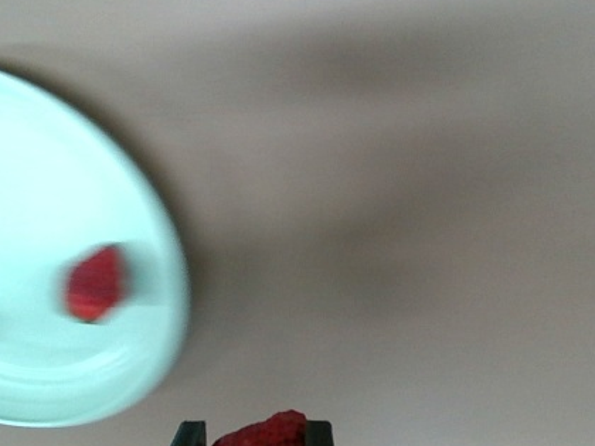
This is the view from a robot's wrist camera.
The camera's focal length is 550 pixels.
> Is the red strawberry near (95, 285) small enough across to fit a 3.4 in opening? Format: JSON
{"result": true}
